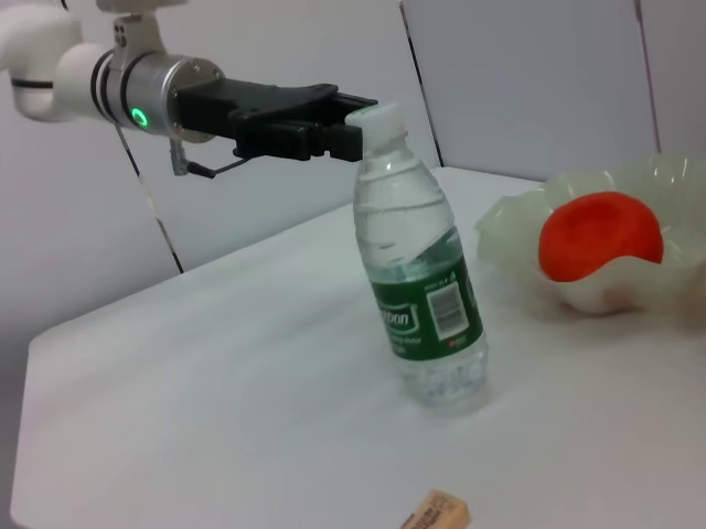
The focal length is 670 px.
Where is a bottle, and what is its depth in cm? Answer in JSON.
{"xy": [405, 228], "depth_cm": 37.9}
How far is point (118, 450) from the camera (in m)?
0.510
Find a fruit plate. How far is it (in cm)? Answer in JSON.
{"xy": [670, 184], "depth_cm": 56.8}
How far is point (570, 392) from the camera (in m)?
0.409
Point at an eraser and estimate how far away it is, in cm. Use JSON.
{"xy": [442, 511], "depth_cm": 33.0}
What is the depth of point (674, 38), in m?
0.553
